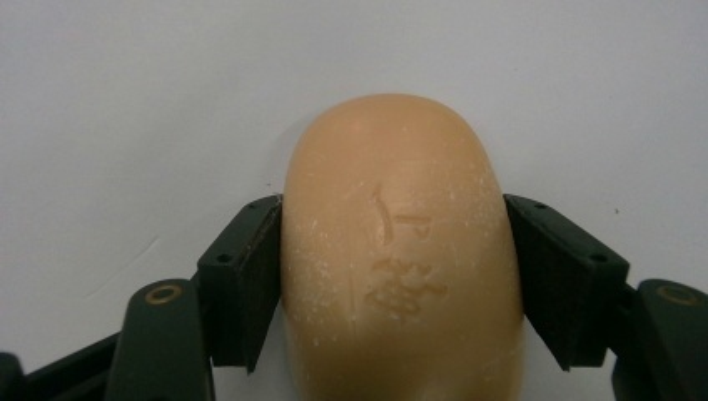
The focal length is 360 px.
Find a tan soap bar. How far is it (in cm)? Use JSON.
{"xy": [401, 291], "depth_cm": 6.8}
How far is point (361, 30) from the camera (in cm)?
12.9
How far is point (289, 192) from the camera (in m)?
0.084
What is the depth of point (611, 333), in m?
0.066
